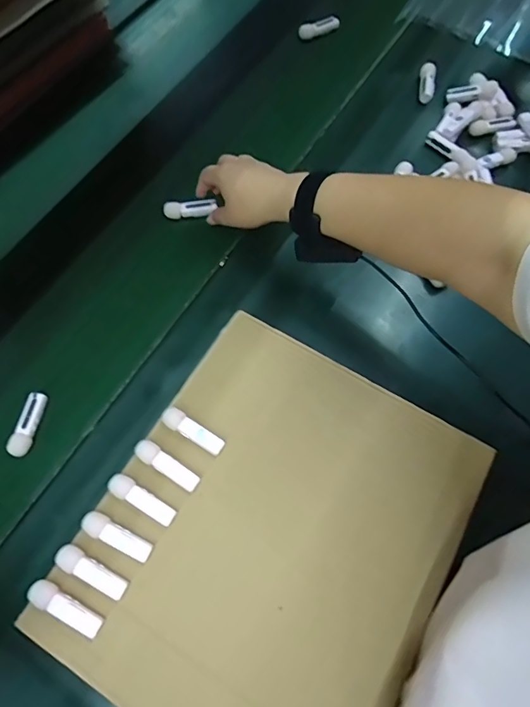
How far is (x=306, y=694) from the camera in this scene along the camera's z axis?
364 millimetres

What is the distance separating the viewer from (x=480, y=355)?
44.7 cm

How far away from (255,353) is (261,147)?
58.1cm

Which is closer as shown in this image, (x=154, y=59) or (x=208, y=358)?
(x=208, y=358)

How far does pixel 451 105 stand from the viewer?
2.051 feet

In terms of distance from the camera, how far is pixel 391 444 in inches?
17.39

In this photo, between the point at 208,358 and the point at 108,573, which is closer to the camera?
the point at 108,573

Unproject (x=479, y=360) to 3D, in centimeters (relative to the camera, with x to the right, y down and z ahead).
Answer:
(21.5, 0.7, 44.9)

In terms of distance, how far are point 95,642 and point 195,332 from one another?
30.1 cm

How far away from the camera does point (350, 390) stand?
1.495ft

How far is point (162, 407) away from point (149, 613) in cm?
18.4

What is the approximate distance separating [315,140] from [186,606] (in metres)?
0.60

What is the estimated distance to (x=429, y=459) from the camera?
435 millimetres

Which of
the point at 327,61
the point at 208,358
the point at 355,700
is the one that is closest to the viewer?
the point at 355,700

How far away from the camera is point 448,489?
0.42 m

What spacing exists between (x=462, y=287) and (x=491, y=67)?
541mm

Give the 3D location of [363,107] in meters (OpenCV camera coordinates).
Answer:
(0.140, -0.348, 0.633)

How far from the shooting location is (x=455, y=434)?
17.31 inches

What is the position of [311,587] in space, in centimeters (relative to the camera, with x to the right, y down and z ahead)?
(4.1, 20.6, 39.5)

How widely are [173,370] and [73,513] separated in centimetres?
16.8

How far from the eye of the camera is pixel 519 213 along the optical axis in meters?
0.31

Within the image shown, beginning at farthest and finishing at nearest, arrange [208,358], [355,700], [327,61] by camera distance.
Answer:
[327,61], [208,358], [355,700]

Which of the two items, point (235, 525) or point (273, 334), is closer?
point (235, 525)
